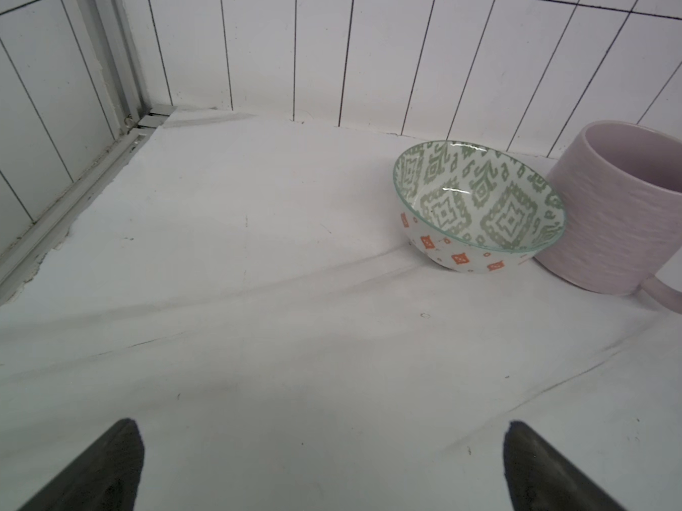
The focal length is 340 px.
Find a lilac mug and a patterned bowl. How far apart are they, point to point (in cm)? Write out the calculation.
Lilac mug: pixel (641, 188), depth ≈ 19.8 cm
Patterned bowl: pixel (483, 213), depth ≈ 26.1 cm
Gap in the image plane ≈ 6.3 cm
Depth gap = 26.1 - 19.8 = 6.3 cm
Total distance = √(gap in the image plane² + depth gap²) = √(6.3² + 6.3²) = 8.9 cm
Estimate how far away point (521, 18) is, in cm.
32.3
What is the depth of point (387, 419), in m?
0.175
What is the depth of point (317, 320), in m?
0.209
